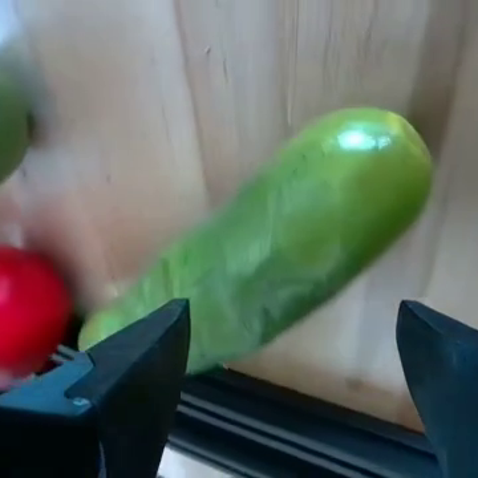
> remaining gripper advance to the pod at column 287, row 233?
0.6 cm in the pointing direction.
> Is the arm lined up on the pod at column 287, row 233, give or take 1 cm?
No.
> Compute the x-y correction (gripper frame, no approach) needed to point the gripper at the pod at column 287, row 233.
It's 0.3 cm left and 2.1 cm up in the gripper's frame.
